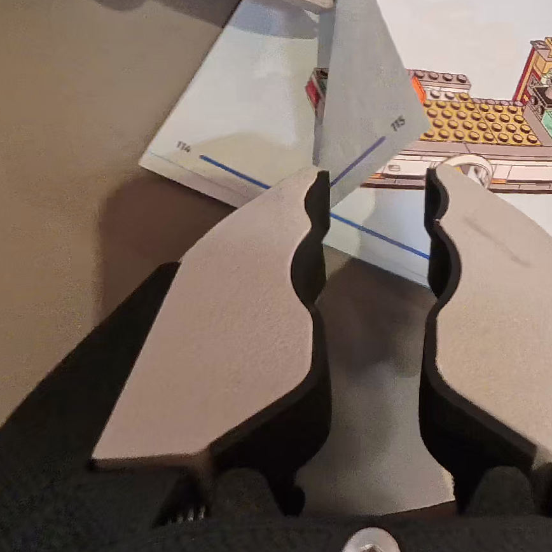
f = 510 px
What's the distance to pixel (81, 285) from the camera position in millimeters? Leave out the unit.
161
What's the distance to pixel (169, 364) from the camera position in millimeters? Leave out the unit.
82
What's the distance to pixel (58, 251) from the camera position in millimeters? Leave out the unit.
164
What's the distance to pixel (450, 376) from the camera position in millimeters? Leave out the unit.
71
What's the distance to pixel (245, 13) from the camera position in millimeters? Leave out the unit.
173
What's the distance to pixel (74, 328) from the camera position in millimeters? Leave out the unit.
160
